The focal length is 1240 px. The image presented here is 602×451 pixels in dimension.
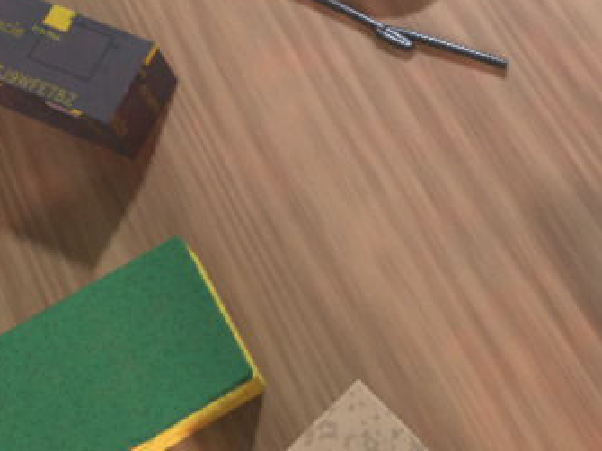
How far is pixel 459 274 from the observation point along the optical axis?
1.785 feet

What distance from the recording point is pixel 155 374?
0.522 metres

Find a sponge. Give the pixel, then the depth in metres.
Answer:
(103,381), 0.525 metres

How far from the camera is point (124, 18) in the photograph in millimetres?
617

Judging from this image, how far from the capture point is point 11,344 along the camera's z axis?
0.538 metres

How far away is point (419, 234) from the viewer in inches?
21.79

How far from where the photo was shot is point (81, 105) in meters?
0.557
